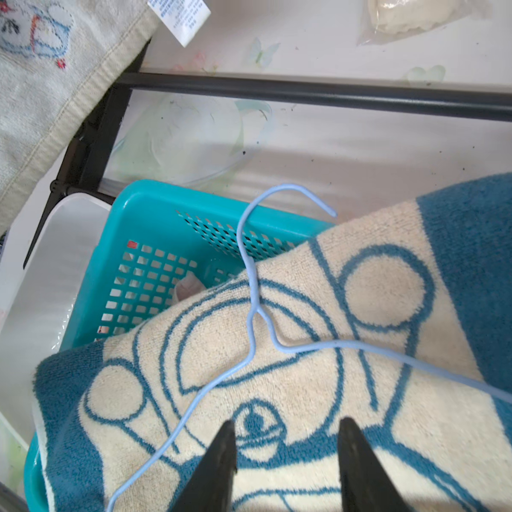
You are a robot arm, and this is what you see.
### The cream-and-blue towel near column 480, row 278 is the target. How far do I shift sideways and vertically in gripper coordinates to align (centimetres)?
right by 8.3; up by 2.8

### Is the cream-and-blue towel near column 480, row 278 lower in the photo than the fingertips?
no

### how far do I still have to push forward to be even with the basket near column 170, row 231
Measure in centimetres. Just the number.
19.4

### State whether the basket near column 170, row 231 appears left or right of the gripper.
left

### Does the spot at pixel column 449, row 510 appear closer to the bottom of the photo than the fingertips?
yes

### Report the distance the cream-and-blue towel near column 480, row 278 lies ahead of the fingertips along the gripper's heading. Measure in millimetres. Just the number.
48

